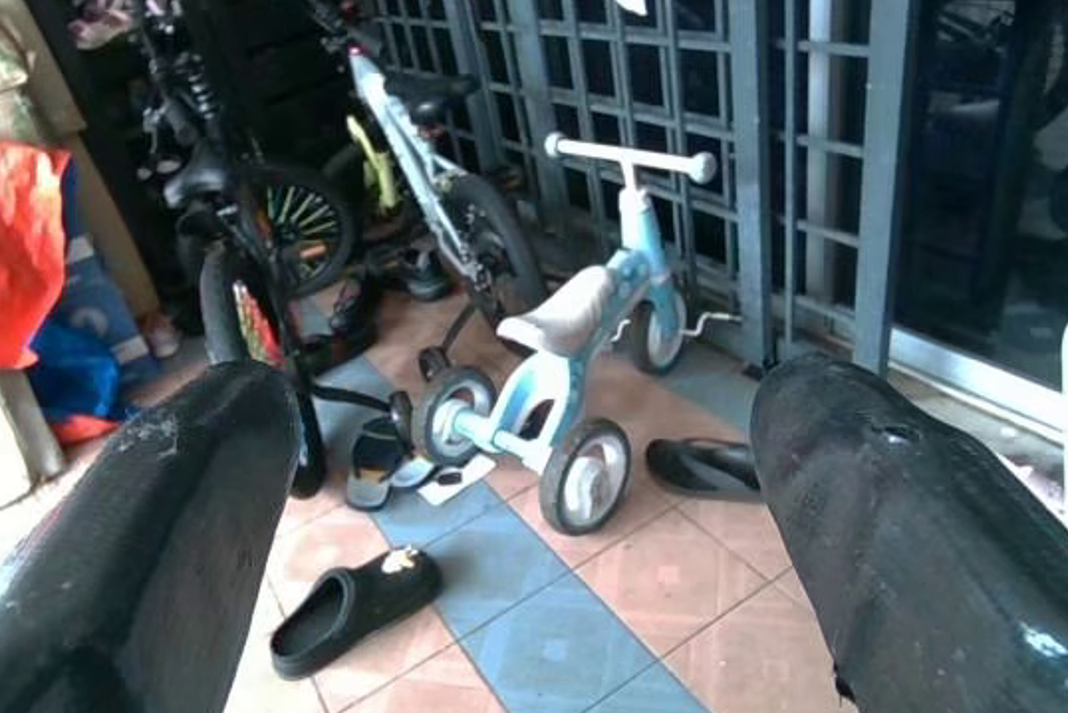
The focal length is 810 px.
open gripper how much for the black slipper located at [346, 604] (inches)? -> Approx. 4.2 in
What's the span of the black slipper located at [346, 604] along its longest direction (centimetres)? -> Approx. 25.4 cm
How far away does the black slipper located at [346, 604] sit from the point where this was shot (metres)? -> Approx. 1.094 m
